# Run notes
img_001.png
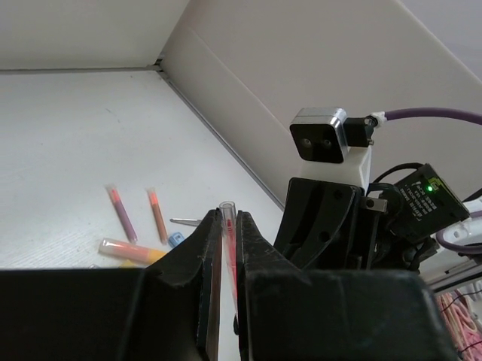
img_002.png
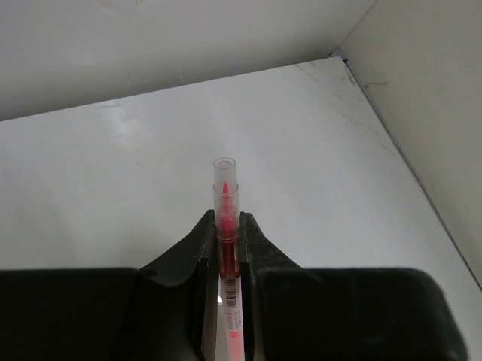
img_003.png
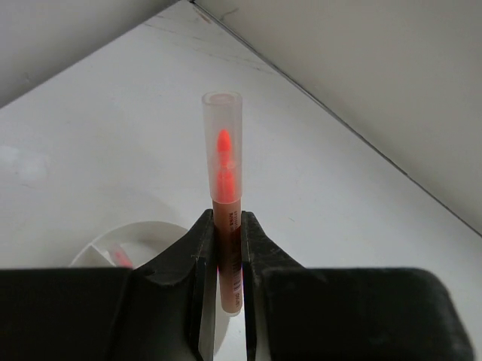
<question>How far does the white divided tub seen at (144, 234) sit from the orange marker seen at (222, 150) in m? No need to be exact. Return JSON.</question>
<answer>{"answer_m": 0.21}</answer>
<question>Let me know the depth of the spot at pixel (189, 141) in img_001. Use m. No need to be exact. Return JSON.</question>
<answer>{"answer_m": 0.77}</answer>
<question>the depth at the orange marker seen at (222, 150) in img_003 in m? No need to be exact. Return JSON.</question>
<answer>{"answer_m": 0.09}</answer>
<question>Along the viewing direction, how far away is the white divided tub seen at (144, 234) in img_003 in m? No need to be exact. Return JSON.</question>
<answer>{"answer_m": 0.28}</answer>
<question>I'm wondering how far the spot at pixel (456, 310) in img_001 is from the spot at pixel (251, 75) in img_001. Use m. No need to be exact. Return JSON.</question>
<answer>{"answer_m": 1.09}</answer>
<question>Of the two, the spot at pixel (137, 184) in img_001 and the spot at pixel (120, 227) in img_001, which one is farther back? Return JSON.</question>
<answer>{"answer": "spot at pixel (137, 184) in img_001"}</answer>
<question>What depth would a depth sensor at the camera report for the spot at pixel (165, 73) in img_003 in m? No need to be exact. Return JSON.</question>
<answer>{"answer_m": 0.47}</answer>
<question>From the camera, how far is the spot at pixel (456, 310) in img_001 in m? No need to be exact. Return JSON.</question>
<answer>{"answer_m": 1.05}</answer>
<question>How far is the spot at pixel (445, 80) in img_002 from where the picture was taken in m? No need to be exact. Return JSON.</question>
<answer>{"answer_m": 0.48}</answer>
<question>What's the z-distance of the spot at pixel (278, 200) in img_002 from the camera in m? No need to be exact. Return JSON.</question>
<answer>{"answer_m": 0.41}</answer>
